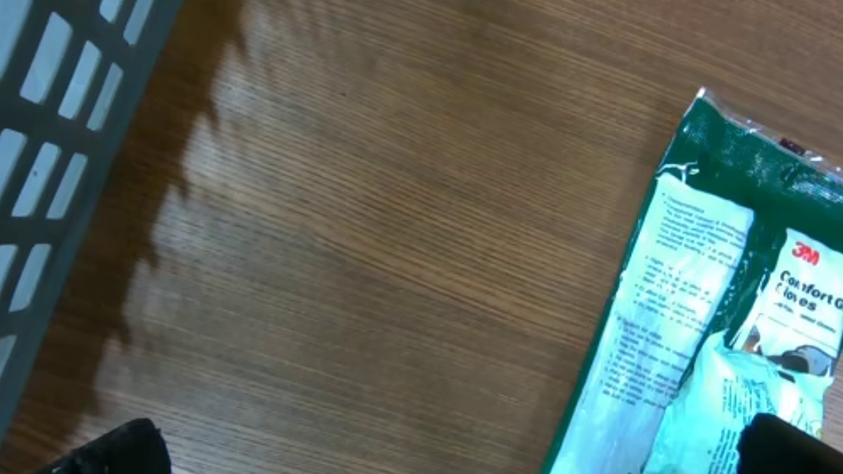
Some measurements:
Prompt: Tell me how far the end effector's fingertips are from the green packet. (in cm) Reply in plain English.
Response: Straight-line range from the fingertips to the green packet: 24.2 cm.

